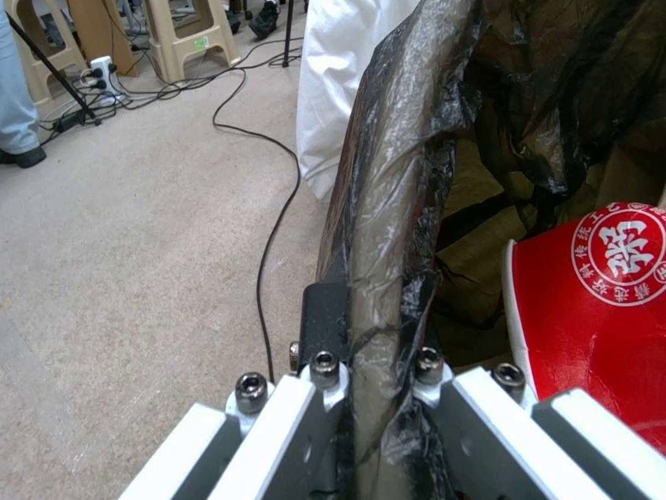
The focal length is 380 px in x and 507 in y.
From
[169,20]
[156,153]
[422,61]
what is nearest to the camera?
[422,61]

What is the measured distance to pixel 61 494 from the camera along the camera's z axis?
50.6 centimetres

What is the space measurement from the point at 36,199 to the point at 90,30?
107.0cm

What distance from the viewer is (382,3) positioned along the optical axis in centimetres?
51.2

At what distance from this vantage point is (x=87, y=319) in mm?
729

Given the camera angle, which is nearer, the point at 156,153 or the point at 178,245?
the point at 178,245

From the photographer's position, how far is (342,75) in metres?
0.533

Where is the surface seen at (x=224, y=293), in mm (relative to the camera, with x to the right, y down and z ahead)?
(-202, 60, 709)

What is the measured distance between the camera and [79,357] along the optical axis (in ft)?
2.176

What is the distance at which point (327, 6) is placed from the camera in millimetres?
524

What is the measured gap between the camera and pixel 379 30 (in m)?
0.522

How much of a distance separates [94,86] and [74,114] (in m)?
0.128

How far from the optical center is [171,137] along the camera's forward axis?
124.2cm

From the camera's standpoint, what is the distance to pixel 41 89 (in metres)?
1.747

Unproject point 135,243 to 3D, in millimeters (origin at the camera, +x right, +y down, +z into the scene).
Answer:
(-454, -11, 869)

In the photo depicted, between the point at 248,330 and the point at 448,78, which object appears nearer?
the point at 448,78

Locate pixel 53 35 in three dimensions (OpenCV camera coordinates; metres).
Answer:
(-1.531, -0.879, 2.037)

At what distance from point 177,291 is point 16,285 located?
42.3cm

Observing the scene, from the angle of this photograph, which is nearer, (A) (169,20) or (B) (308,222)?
(B) (308,222)

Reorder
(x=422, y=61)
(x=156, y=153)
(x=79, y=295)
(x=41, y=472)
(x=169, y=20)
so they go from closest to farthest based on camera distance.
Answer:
(x=422, y=61) < (x=41, y=472) < (x=79, y=295) < (x=156, y=153) < (x=169, y=20)

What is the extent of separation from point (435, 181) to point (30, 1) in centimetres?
258.9

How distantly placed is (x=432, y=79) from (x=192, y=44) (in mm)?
1725

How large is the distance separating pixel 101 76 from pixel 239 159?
0.964 m
